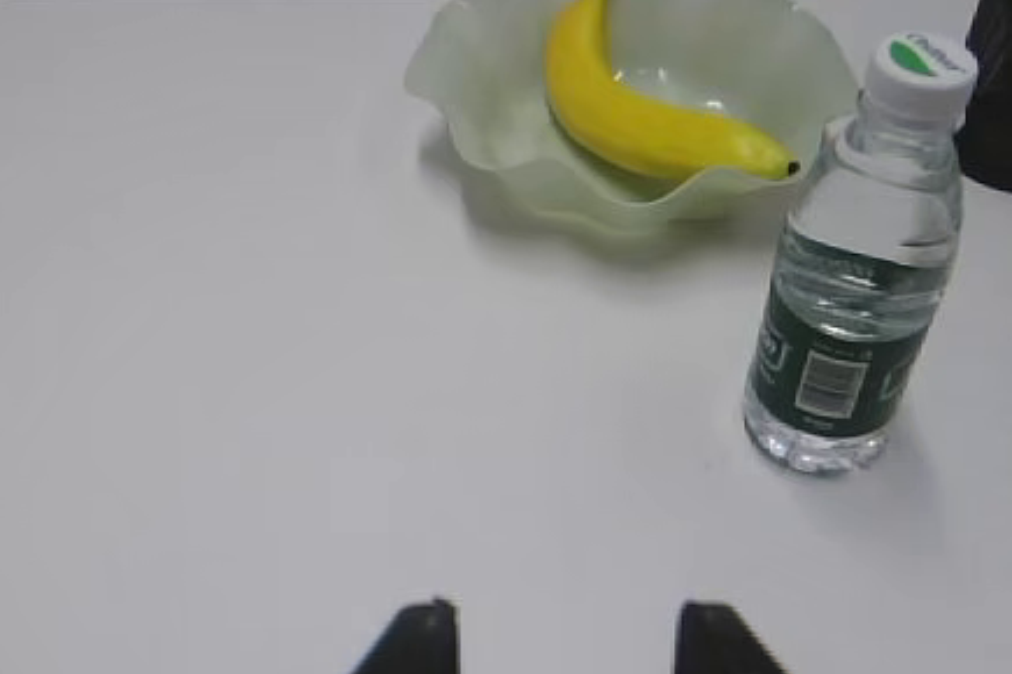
Quick check: width of the bottle? Looks like 0.055 m.
How far back from the lens is the bottle? Estimated at 0.363 m.
